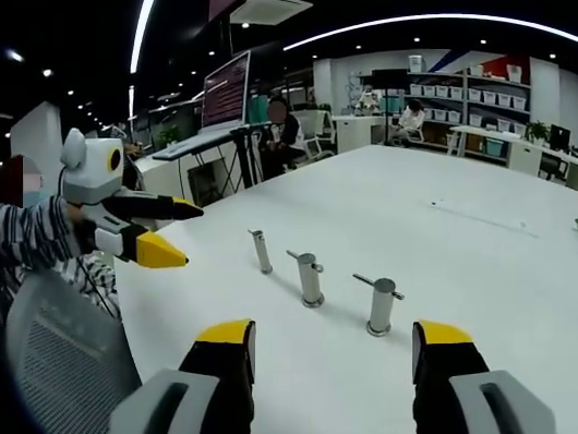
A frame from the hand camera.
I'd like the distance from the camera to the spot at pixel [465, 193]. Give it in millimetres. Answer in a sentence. The z-distance from the camera to the spot at pixel [465, 193] is 462 mm.
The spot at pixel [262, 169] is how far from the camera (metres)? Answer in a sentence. Measured from the camera, the spot at pixel [262, 169] is 2.391 m away.
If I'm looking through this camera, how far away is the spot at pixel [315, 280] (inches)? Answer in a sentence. The camera is separated from the spot at pixel [315, 280] by 9.4 in.
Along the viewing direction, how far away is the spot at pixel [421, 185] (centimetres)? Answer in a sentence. Seen from the camera, the spot at pixel [421, 185] lies at a depth of 53.6 cm.
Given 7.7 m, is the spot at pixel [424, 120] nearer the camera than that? yep
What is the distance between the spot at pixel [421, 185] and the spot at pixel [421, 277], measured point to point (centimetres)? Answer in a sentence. As the crow flies, the spot at pixel [421, 185] to the spot at pixel [421, 277] is 36.9 cm.
